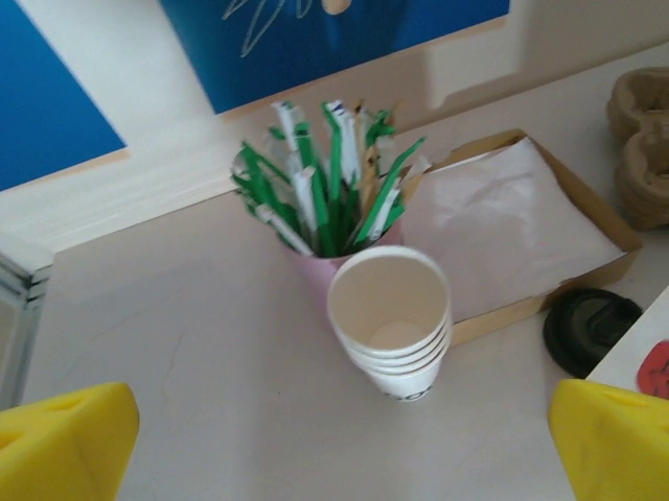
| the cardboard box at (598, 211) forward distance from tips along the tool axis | 342 millimetres |
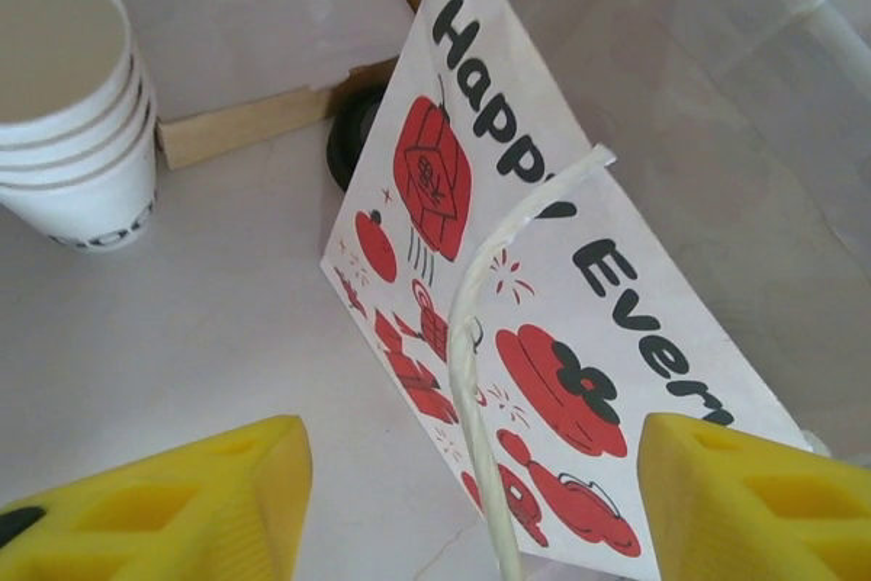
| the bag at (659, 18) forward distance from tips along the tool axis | 177 millimetres |
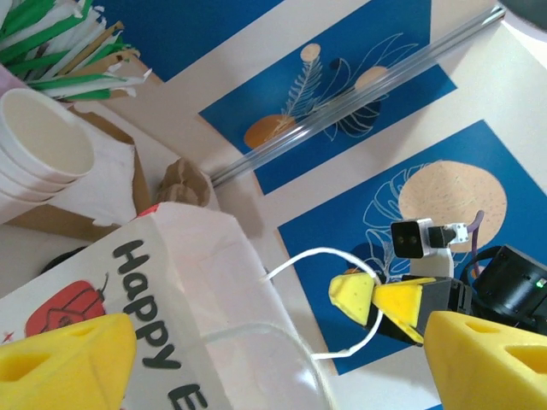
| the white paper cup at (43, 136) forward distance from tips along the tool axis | 205 millimetres |
